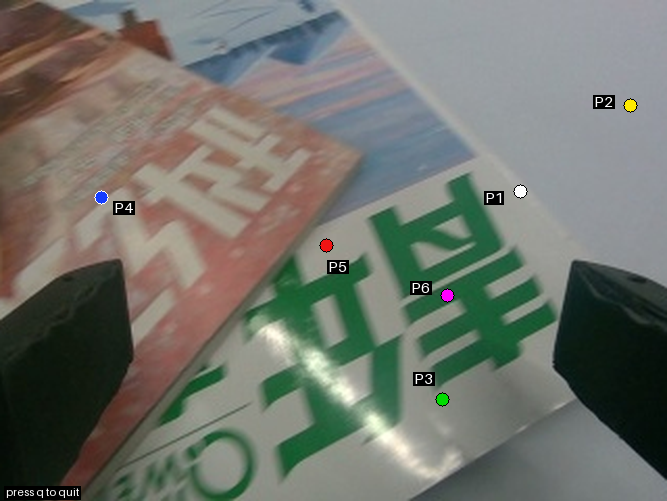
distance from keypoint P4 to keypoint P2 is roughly 20.4 cm
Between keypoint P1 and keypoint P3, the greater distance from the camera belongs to keypoint P1.
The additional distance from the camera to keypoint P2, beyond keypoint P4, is 6.1 cm.
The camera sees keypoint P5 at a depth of 13.2 cm.
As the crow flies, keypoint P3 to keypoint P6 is 2.8 cm.
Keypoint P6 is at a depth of 12.5 cm.
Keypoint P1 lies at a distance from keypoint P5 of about 6.3 cm.
